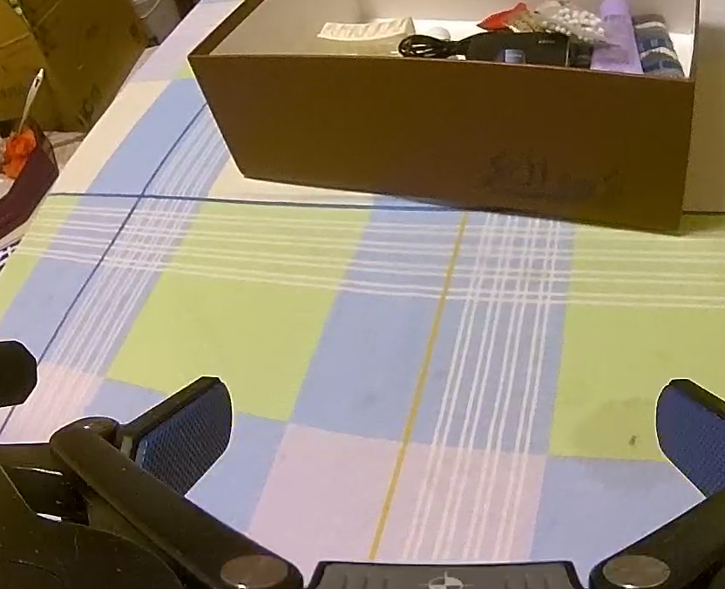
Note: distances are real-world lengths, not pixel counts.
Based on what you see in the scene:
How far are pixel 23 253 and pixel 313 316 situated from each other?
1.027 ft

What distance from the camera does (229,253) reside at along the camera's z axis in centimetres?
47.4

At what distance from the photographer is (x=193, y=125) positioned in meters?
0.594

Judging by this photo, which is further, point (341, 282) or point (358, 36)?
point (358, 36)

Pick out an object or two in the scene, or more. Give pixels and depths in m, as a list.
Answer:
- blister-like pack [573,20]: 0.444 m

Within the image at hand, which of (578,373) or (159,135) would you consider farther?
(159,135)

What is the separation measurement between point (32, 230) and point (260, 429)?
1.134 ft

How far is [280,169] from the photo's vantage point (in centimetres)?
49.3

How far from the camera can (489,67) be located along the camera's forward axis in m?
0.335

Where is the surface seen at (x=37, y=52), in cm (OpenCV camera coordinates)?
(-66.0, -45.5, 111.3)

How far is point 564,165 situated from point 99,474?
346 millimetres

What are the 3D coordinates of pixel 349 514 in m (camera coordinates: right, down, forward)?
(-0.009, 0.114, 0.325)

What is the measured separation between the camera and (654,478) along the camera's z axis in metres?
0.290

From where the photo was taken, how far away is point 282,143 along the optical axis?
0.465 metres

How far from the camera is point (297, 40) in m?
0.543

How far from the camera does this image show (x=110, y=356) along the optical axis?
0.437m

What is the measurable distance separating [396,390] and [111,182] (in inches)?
14.39

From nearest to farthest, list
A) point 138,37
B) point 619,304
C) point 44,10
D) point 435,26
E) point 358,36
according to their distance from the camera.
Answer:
point 619,304 → point 358,36 → point 435,26 → point 44,10 → point 138,37
